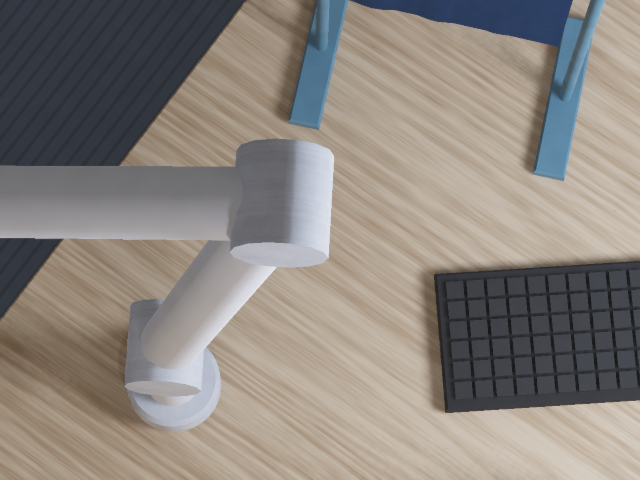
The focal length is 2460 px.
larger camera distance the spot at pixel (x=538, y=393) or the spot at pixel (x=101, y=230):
the spot at pixel (x=538, y=393)
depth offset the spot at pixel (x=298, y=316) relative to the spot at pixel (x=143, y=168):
0.63 m
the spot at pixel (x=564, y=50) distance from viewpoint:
2.35 m
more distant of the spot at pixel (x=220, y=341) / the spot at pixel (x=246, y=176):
the spot at pixel (x=220, y=341)
